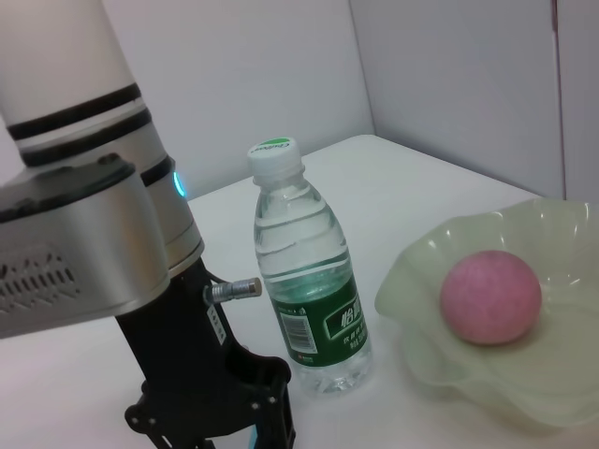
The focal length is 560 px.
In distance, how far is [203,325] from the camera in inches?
10.66

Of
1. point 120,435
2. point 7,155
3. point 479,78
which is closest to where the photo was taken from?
point 120,435

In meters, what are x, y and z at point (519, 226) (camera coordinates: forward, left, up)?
(0.450, -0.169, -0.001)

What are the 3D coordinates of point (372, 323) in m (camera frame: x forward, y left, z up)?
(0.459, -0.054, -0.079)

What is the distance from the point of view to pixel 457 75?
0.638m

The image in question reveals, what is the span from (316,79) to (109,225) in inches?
27.11

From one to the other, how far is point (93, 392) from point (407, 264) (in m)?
0.276

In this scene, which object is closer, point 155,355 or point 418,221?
point 155,355

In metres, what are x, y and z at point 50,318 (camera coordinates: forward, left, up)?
(0.211, 0.094, -0.034)

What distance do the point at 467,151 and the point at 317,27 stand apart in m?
0.297

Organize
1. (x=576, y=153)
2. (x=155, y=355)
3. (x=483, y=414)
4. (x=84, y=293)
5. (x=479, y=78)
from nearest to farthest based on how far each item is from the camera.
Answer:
1. (x=84, y=293)
2. (x=155, y=355)
3. (x=483, y=414)
4. (x=576, y=153)
5. (x=479, y=78)

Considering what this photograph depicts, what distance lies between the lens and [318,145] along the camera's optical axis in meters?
0.885

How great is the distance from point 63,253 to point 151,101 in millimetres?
606

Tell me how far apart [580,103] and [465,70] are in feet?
0.527

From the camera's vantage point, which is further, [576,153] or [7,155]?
[7,155]

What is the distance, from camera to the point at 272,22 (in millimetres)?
790

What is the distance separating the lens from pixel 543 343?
39.1 cm

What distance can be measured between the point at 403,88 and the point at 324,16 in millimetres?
164

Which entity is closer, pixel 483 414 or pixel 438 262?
pixel 483 414

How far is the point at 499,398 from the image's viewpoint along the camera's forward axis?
313 mm

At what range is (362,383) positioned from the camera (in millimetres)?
401

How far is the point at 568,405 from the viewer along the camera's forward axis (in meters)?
0.342

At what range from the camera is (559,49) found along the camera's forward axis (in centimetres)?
48.5
